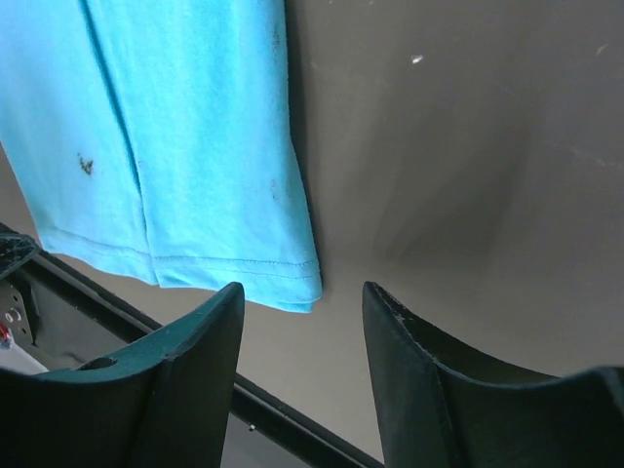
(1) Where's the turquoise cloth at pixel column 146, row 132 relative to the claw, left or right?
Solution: left
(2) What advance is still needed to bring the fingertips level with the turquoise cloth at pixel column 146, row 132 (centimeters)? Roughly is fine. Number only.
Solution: 7
